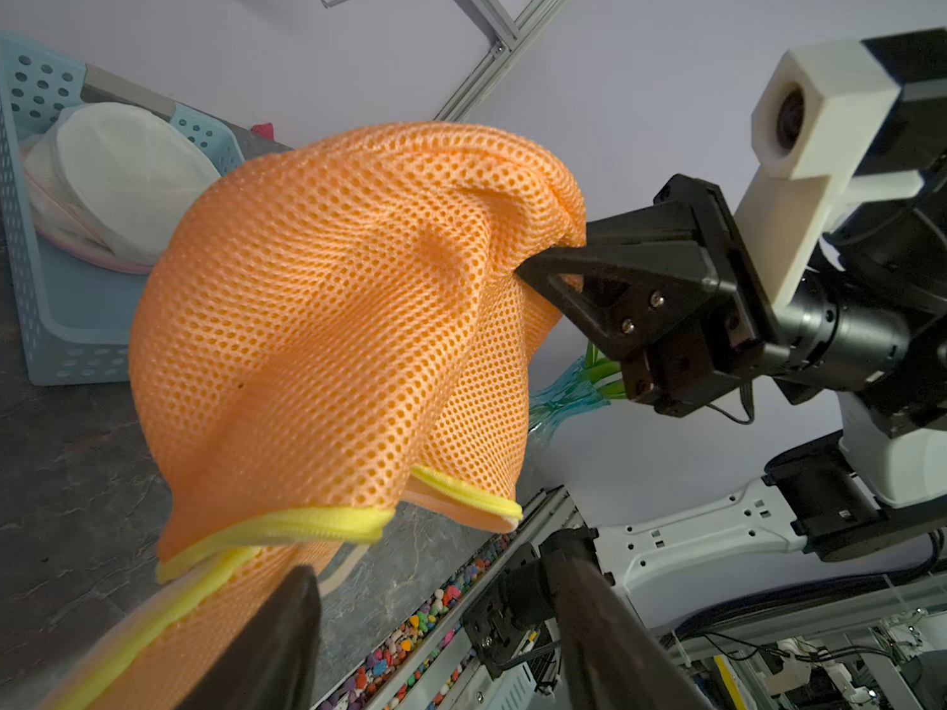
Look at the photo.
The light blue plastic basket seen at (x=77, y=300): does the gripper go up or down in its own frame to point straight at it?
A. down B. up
A.

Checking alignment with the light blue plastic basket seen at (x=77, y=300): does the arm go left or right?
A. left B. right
A.

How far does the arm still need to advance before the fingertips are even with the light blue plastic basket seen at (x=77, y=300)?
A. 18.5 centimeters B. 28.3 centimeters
B.

